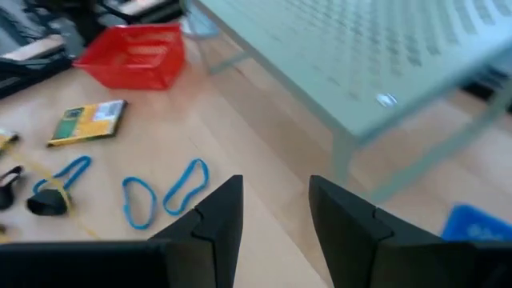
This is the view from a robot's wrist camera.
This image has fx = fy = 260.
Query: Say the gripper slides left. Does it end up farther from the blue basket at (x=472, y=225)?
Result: Yes
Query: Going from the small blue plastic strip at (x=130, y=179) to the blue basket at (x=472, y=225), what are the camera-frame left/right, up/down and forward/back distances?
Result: Right: 313 mm, down: 15 mm and back: 133 mm
